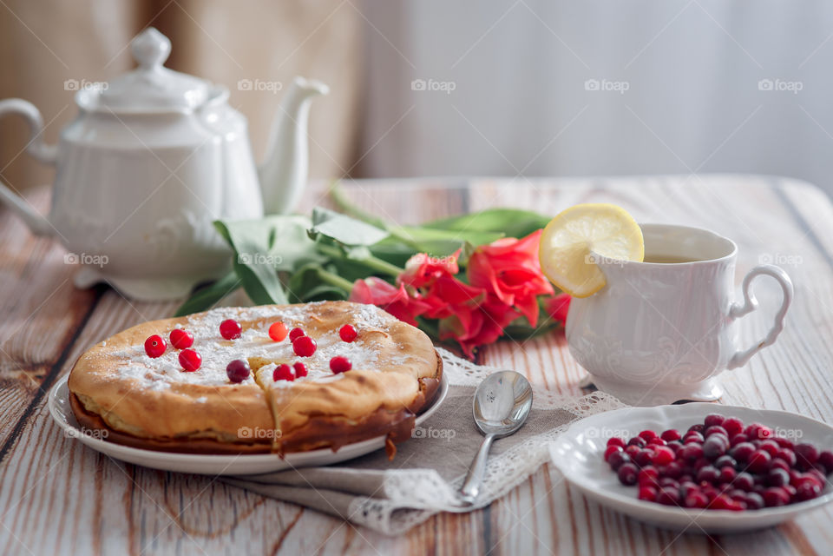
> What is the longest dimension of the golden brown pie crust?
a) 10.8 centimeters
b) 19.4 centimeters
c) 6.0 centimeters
b
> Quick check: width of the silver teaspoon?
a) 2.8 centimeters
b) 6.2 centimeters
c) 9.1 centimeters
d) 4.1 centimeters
a
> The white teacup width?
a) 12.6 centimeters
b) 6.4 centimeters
a
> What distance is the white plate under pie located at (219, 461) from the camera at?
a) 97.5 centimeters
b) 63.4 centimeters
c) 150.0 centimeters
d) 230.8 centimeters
b
